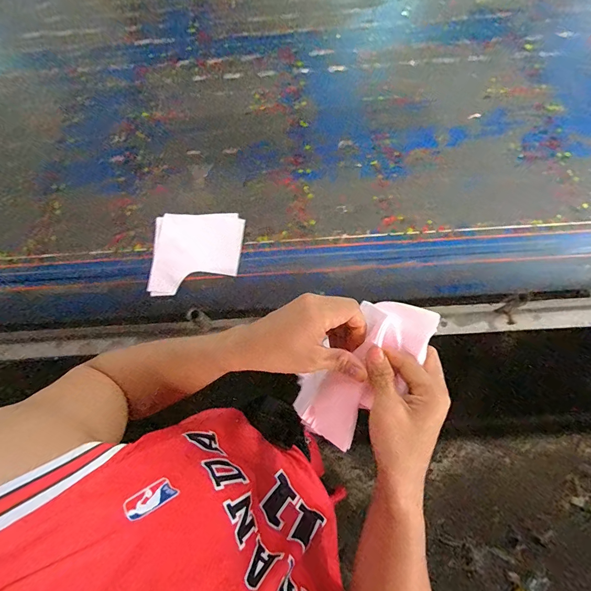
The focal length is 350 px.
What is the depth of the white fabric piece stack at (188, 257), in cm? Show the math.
Endpoints: (152, 253), (241, 253)
True size ≈ 16.0 cm
Size in the image = 241 − 152 = 89 px
Distance from the camera = focal length × true size ÷ size in the image = 350 × 16.0 ÷ 89 = 62.9 cm
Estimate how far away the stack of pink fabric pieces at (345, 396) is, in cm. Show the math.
Endpoints: (416, 306), (309, 431)
True size ≈ 17.2 cm
Size in the image = √((416 − 309)² + (431 − 306)²) = 165 px
Distance from the camera = focal length × true size ÷ size in the image = 350 × 17.2 ÷ 165 = 36.5 cm
